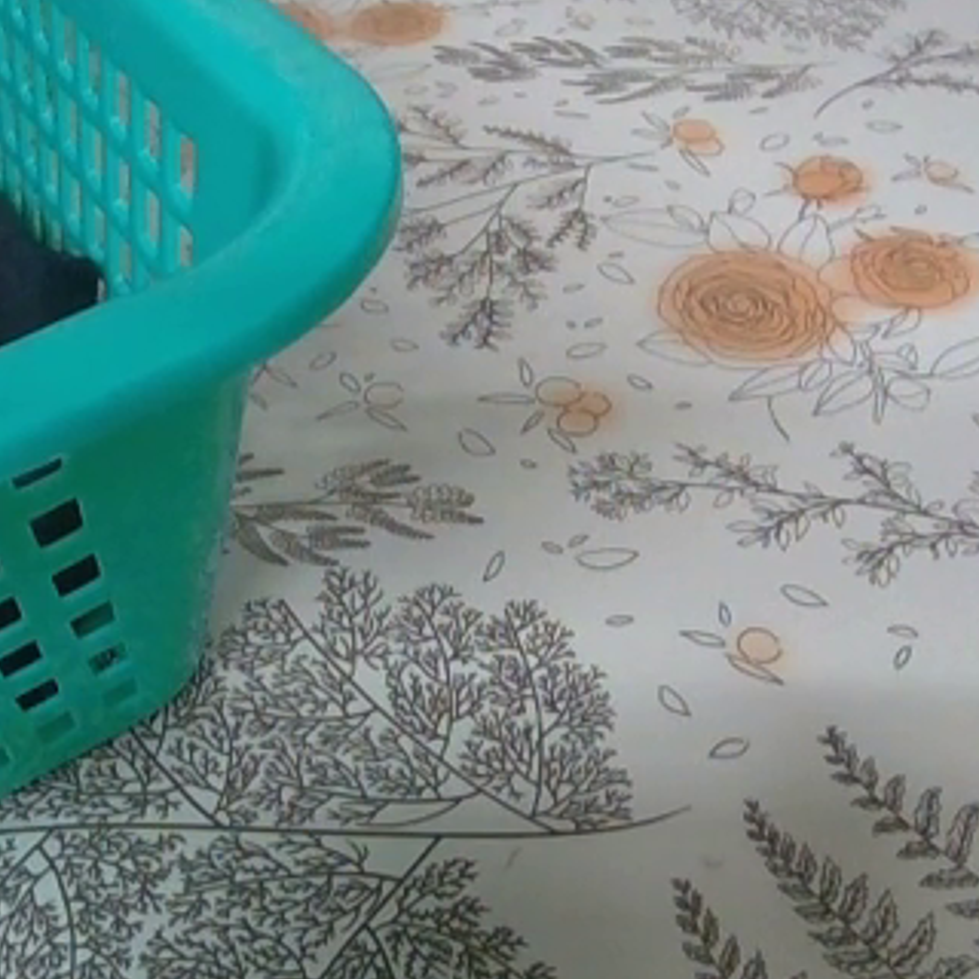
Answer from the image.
From the hand's current position, the basket @ [344, 194] is to the left.
Along the gripper's pointing direction, the basket @ [344, 194] lies ahead of the fingertips by 2 inches.
